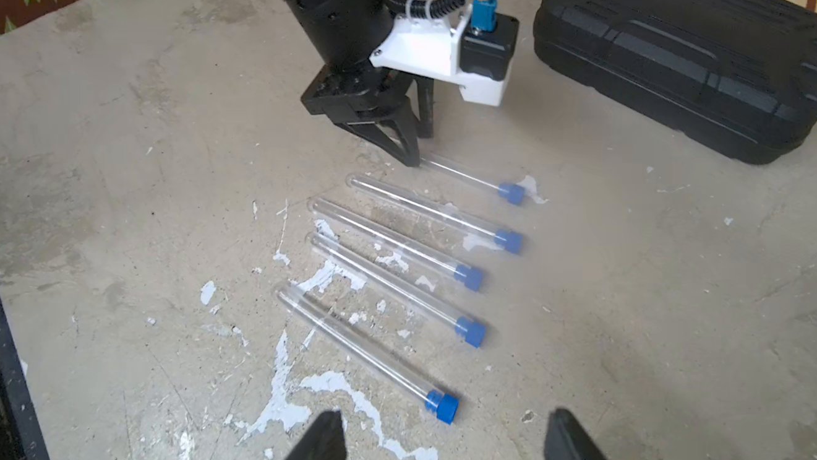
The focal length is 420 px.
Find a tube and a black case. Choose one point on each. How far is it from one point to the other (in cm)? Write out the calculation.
Tube: at (438, 401), depth: about 27.4 cm
Black case: at (722, 60), depth: about 34.1 cm
Difference in the image plane: about 32.7 cm
Depth difference = 34.1 - 27.4 = 6.7 cm
Total distance = sqrt(difference in the image plane^2 + depth difference^2) = sqrt(32.7^2 + 6.7^2) = 33.4 cm
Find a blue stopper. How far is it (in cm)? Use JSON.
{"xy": [508, 238], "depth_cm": 32.9}
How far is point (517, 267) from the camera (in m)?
0.330
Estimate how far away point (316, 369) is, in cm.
29.7
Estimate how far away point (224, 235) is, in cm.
35.2
